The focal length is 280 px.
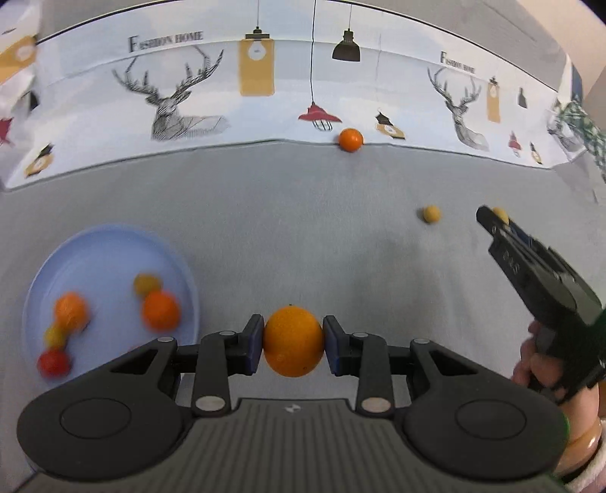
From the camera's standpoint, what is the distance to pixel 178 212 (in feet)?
0.994

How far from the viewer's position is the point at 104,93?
341 millimetres

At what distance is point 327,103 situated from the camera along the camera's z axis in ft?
1.494

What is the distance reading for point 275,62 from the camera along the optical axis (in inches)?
15.84

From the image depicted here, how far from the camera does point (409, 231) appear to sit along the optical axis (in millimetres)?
355

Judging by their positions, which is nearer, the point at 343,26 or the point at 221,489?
the point at 221,489

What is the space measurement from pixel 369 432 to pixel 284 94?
50.0 centimetres

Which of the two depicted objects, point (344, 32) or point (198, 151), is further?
point (344, 32)

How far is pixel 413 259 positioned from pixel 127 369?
0.330m

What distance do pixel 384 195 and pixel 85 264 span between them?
38.6 cm

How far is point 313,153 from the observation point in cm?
39.0

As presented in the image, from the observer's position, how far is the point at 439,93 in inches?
19.51

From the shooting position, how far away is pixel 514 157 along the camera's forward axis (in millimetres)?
566

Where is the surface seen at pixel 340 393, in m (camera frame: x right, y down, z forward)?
(0.042, 0.131, 0.239)

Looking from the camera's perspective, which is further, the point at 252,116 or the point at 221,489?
the point at 252,116

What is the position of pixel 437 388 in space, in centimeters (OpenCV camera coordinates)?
(3.8, 3.6, 6.2)

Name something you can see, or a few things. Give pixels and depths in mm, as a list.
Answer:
- small orange (350, 139): 392 mm
- grey cloth (303, 228): 325 mm
- printed backdrop (265, 95): 428 mm
- light blue plate (106, 247): 250 mm

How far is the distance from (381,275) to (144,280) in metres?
0.253
